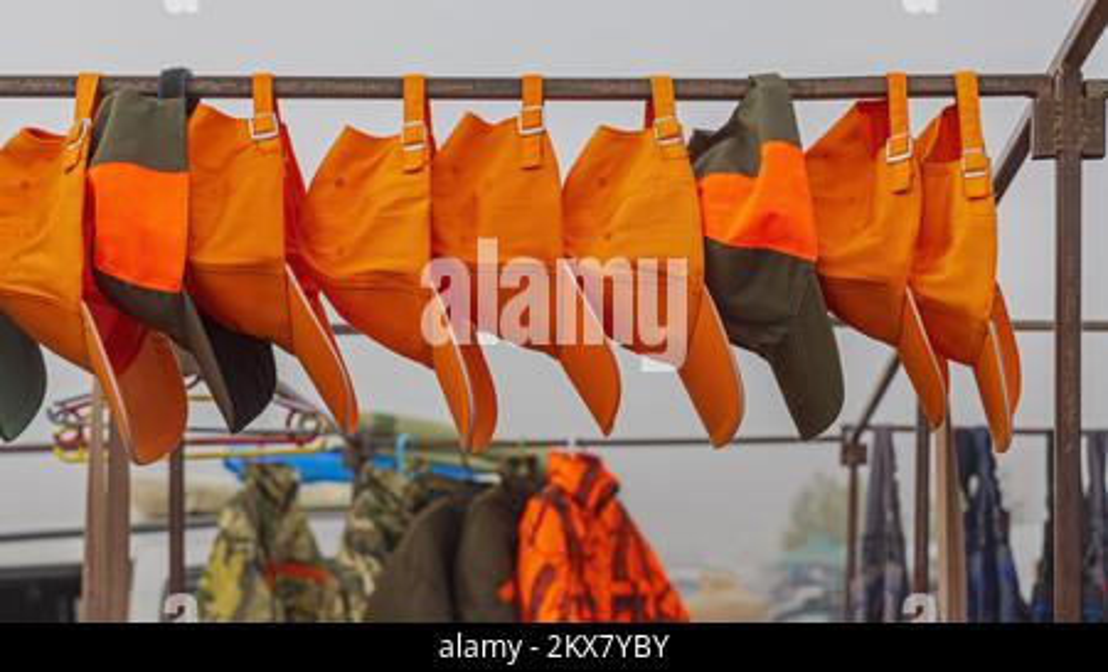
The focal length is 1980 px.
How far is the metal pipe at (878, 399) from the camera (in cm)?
390.6
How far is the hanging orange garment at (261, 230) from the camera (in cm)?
193.6
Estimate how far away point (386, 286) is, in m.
1.964
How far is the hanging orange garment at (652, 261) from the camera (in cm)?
195.5
